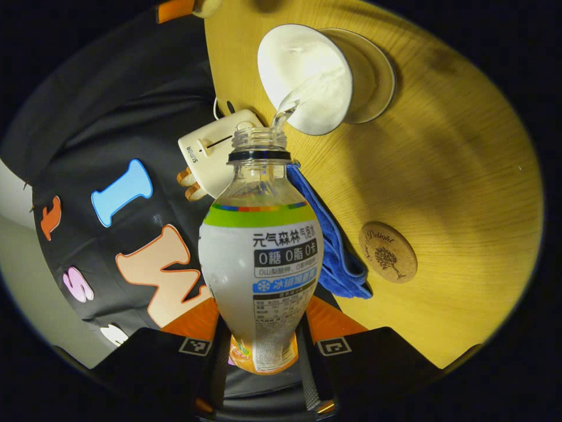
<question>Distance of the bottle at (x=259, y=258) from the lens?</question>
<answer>The bottle at (x=259, y=258) has a depth from the camera of 67 millimetres.</answer>
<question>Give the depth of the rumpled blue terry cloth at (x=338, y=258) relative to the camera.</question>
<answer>From where the picture was taken, the rumpled blue terry cloth at (x=338, y=258) is about 328 millimetres away.</answer>
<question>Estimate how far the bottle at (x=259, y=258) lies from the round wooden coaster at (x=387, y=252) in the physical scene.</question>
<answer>The segment joining the round wooden coaster at (x=387, y=252) and the bottle at (x=259, y=258) has a length of 220 millimetres.</answer>
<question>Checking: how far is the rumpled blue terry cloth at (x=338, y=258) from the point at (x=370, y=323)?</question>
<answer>Measured point to point, the rumpled blue terry cloth at (x=338, y=258) and the point at (x=370, y=323) are 309 millimetres apart.</answer>
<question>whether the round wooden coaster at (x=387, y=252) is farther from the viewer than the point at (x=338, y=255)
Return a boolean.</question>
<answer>false</answer>
